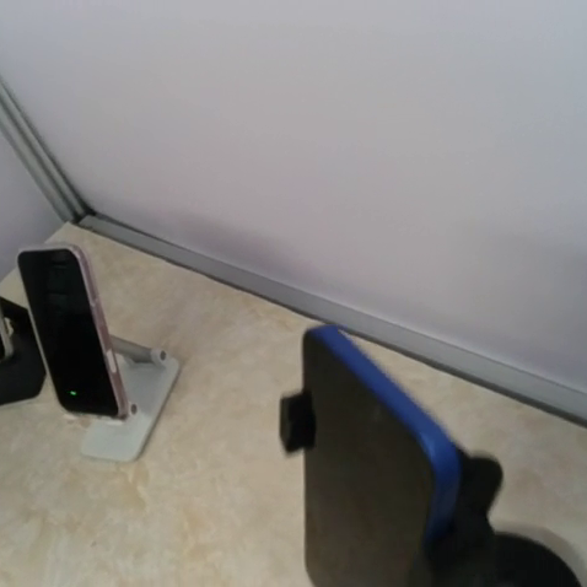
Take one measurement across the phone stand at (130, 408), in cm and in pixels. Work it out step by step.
True size ~ 10.5 cm
Edges: (115, 460), (148, 348)
Apparent size = sqrt((148 - 115)**2 + (460 - 348)**2) = 117 px
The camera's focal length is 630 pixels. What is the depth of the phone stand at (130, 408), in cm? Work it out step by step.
Distance from the camera = focal length * true size / apparent size = 630 * 10.5 / 117 = 56.5 cm
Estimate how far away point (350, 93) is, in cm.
37.9
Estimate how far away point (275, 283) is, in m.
0.638
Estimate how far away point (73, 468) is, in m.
0.536
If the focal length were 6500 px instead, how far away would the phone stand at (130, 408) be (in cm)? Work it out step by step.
Distance from the camera = focal length * true size / apparent size = 6500 * 10.5 / 117 = 583.3 cm
